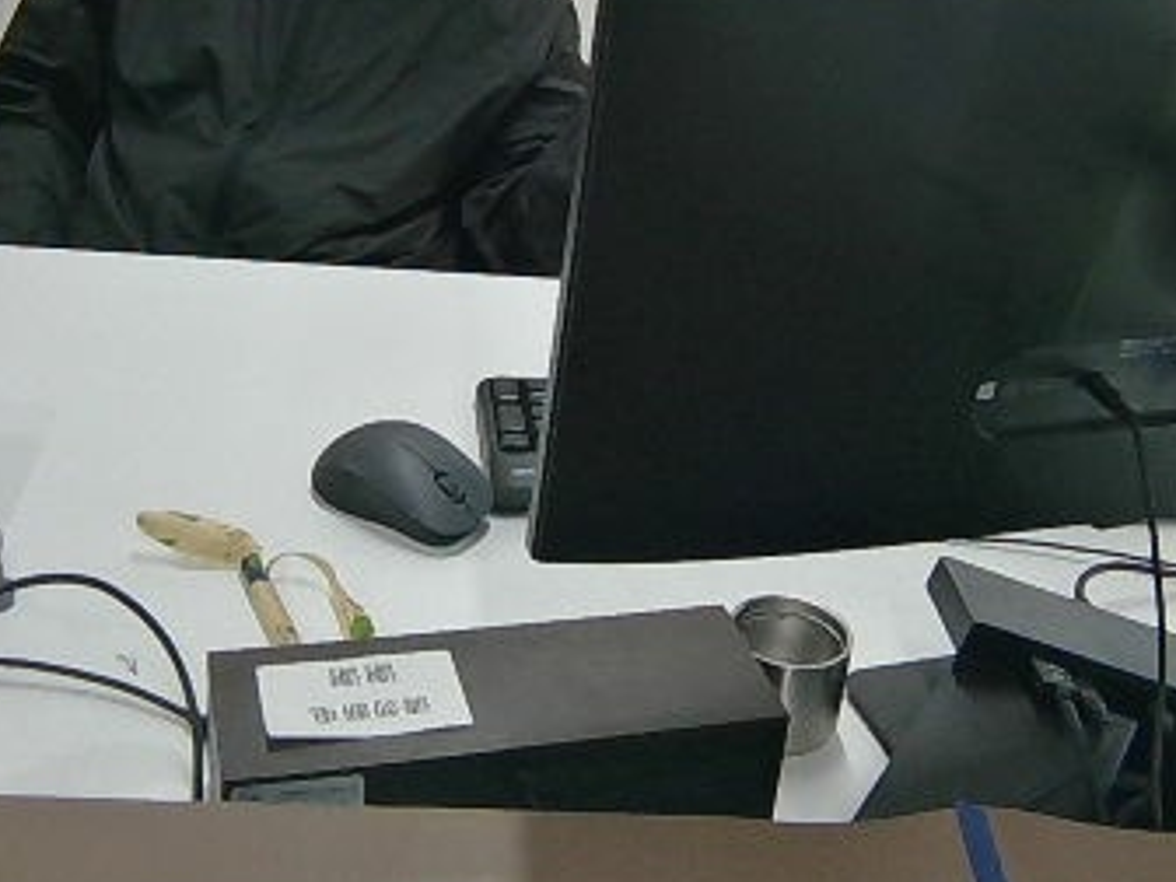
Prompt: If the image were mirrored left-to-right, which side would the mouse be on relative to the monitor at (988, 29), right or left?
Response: right

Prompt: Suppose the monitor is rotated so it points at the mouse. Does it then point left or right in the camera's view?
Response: left

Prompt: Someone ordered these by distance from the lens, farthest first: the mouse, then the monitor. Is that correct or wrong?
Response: correct

